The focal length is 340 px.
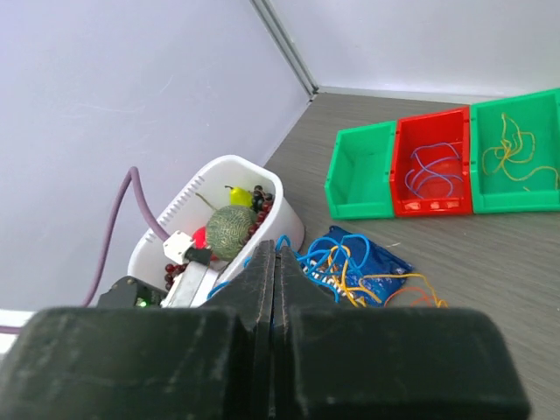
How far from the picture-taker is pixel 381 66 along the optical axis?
781 mm

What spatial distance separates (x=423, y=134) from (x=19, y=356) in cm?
68.5

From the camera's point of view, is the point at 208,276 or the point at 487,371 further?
the point at 208,276

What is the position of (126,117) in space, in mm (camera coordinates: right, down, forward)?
(-324, -192, 712)

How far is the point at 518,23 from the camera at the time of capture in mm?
528

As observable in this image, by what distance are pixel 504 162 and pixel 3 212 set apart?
0.884 m

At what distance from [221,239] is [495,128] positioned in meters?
0.521

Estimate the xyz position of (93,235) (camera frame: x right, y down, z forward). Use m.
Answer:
(-0.411, 0.057, 0.743)

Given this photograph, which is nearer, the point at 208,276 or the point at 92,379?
the point at 92,379

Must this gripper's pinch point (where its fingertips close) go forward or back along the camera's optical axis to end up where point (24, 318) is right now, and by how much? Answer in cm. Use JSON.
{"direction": "forward", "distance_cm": 21.9}

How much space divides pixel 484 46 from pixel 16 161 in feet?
2.815

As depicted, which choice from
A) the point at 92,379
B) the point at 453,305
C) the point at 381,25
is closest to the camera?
the point at 92,379

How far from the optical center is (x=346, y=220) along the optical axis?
671 mm

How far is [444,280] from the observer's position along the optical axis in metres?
0.517

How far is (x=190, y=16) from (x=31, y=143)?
0.409m

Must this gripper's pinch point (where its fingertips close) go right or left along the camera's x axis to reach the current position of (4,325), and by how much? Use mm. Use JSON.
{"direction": "left", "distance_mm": 291}

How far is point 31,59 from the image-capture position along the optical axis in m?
0.584

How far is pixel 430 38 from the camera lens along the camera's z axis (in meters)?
0.642

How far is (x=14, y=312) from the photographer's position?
38.2 cm

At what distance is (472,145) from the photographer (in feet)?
1.715

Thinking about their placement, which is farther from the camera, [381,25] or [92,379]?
[381,25]

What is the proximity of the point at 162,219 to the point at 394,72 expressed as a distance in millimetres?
613

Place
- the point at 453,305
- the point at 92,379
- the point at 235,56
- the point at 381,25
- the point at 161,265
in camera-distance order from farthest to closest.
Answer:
the point at 235,56, the point at 161,265, the point at 381,25, the point at 453,305, the point at 92,379

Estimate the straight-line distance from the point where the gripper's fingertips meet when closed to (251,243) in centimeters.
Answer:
41.4

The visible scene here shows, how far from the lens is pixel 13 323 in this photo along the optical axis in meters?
0.363

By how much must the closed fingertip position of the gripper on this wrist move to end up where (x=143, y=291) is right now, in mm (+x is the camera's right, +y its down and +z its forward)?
(-117, 53, 147)

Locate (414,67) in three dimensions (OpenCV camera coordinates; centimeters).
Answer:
(28.4, -30.3, 72.6)
